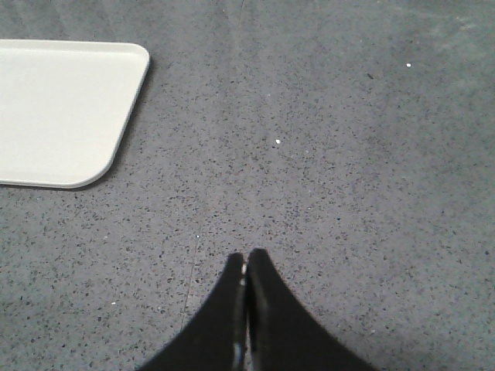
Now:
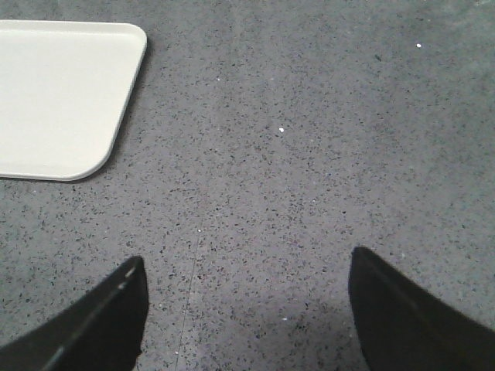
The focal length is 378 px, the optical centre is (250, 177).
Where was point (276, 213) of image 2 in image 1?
[273, 220]
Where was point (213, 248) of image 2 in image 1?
[211, 253]
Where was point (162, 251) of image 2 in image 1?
[160, 256]
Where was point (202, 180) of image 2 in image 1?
[200, 188]
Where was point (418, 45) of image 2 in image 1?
[408, 64]
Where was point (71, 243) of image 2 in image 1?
[72, 248]
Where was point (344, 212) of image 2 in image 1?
[338, 219]
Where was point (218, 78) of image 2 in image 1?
[217, 94]
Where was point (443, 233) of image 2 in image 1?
[435, 238]
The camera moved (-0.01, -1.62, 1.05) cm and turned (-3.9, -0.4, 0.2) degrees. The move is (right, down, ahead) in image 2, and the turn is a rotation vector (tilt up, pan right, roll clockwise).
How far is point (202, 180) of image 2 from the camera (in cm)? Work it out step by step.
Match in image 1: (200, 188)
Lens distortion: small
With the camera's turn undone = (200, 188) rotated by (3.9, 0.4, -0.2) degrees = (203, 162)
Shift in y = 162 - 180 = -18 px
Pixels from centre = 162 - 177 = -15 px
Depth = (focal length * move down - pixels from centre * move ahead) / shift = (378 * (-1.62) - (-15) * 1.05) / (-18) = (-612.36 - (-15.75)) / (-18) = -596.61 / (-18) = 33.1 cm
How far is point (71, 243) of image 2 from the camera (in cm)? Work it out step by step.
Match in image 1: (72, 248)
Lens distortion: small
With the camera's turn undone = (72, 248) rotated by (3.9, 0.4, -0.2) degrees = (77, 222)
Shift in y = 222 - 243 = -21 px
Pixels from centre = 222 - 177 = 45 px
Depth = (focal length * move down - pixels from centre * move ahead) / shift = (378 * (-1.62) - 45 * 1.05) / (-21) = (-612.36 - 47.25) / (-21) = -659.61 / (-21) = 31.4 cm
